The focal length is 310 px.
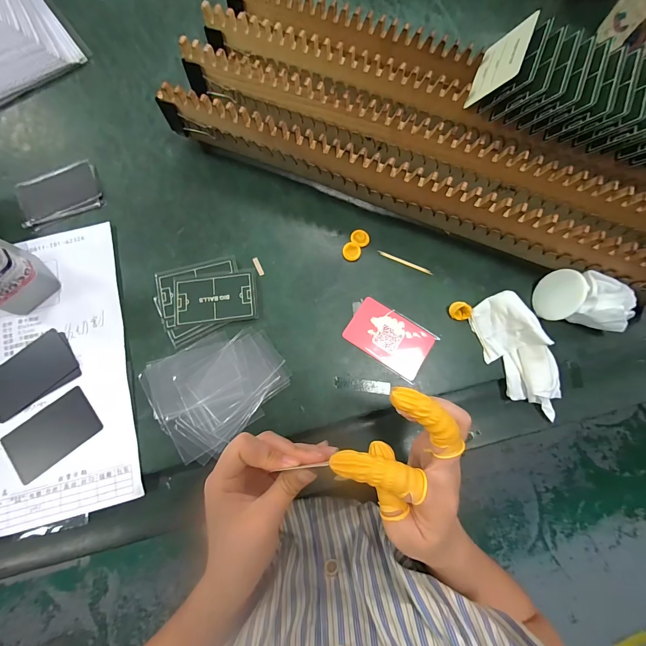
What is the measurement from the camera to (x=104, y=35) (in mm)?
432

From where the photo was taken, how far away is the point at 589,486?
3.216 feet

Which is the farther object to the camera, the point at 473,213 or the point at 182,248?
the point at 182,248

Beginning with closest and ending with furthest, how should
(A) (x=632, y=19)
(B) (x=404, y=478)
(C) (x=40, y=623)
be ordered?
(B) (x=404, y=478) < (A) (x=632, y=19) < (C) (x=40, y=623)

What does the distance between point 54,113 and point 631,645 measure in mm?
1789

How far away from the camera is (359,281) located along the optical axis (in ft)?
1.137

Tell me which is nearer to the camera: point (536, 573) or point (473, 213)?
point (473, 213)

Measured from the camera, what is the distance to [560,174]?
294 mm

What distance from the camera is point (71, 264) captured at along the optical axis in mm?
350

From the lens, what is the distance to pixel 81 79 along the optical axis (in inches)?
16.08

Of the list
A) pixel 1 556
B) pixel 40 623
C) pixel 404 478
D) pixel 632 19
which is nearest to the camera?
pixel 404 478

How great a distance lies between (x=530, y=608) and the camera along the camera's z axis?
1.046 ft

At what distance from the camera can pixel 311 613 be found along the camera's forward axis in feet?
0.814

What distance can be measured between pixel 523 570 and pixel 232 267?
1252 millimetres

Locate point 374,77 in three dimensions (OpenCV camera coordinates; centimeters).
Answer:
(5.5, -26.1, 33.2)

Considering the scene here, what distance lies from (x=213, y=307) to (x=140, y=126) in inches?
10.32

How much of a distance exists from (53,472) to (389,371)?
1.117 feet

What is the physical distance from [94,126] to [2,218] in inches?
6.07

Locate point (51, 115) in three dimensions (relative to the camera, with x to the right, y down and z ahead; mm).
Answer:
(-340, -261, 391)

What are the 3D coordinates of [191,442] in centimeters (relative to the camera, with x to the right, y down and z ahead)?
(-12.8, 11.6, 30.3)

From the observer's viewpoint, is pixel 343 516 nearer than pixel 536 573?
Yes

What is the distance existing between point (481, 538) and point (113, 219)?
1.237m

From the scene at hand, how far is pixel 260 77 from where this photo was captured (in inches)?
12.81
